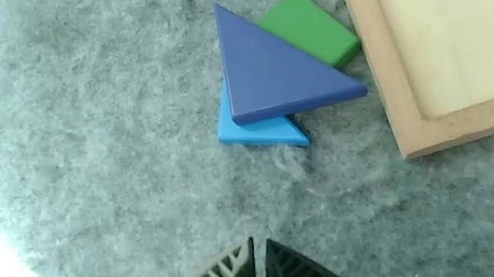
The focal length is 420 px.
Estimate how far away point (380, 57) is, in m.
0.150
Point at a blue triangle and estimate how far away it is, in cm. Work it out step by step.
Location: (275, 79)
Edge pixels: (250, 122), (292, 46)
Size in pixels = √((292 − 250)² + (122 − 46)²) = 87 px
Actual size ≈ 2.9 cm
Depth = focal length × actual size ÷ size in pixels = 420 × 2.9 ÷ 87 = 14.0 cm
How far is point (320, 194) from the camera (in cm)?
15.1
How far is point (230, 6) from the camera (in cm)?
17.4
